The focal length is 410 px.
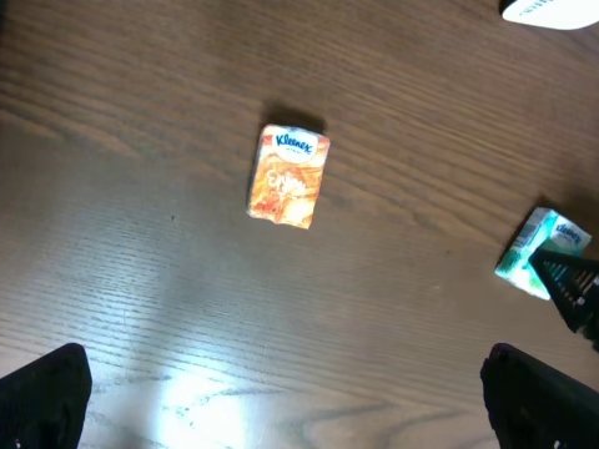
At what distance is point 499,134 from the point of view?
0.385 metres

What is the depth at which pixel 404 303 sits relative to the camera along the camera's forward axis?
1.292 feet

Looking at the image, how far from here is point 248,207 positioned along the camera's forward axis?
315 mm

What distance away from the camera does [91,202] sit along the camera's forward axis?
31.2 centimetres

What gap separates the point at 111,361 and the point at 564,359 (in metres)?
0.466

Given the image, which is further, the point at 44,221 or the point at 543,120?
the point at 543,120

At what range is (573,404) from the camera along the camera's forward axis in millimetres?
68

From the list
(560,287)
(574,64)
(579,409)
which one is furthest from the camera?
(574,64)

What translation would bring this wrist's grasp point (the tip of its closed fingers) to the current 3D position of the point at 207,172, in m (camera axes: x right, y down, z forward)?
(-0.071, -0.076, 0.234)

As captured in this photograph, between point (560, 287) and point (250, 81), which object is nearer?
point (250, 81)

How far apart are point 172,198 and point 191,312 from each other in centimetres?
9.9

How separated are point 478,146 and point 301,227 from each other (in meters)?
0.183

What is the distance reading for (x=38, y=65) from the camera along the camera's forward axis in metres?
0.287

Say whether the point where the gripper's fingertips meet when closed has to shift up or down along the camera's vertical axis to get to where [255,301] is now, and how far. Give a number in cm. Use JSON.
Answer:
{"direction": "down", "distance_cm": 3.4}

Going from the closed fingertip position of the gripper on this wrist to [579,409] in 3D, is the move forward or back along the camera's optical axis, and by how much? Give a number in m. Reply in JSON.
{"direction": "back", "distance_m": 0.028}

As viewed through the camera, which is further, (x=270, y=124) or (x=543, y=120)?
(x=543, y=120)

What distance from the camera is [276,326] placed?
36.7 centimetres

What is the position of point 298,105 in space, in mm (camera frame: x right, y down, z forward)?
(-1, -99, 337)

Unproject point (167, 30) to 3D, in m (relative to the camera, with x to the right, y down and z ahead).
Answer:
(-0.101, -0.148, 0.304)

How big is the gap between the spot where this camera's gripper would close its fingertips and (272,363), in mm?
294

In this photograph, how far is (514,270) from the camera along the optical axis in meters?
0.396

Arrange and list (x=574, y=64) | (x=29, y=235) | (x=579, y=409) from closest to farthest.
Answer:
(x=579, y=409) → (x=29, y=235) → (x=574, y=64)

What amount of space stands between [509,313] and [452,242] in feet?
0.351

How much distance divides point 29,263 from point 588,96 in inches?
20.65

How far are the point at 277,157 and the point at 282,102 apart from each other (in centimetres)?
5.5

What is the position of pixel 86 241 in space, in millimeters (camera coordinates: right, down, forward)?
(-171, 13, 316)

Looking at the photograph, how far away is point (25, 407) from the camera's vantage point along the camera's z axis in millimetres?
75
